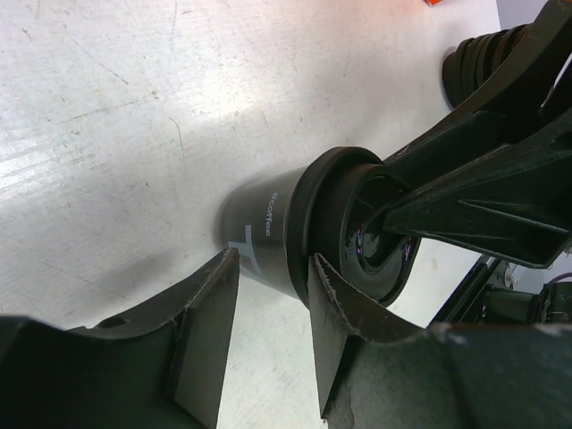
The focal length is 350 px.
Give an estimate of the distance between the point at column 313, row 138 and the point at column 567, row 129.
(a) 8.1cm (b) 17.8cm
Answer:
(b) 17.8cm
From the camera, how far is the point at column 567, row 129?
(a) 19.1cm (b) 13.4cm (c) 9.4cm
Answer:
(b) 13.4cm
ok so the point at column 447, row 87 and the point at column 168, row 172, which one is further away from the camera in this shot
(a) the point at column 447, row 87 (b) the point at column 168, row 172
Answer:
(a) the point at column 447, row 87
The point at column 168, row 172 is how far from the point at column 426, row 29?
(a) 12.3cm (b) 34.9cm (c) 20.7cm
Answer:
(b) 34.9cm
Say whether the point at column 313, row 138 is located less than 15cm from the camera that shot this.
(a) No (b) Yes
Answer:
(a) No
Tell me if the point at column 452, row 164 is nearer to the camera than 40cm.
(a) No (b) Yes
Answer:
(b) Yes
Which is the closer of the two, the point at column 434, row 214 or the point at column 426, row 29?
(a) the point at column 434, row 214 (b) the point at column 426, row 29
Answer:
(a) the point at column 434, row 214
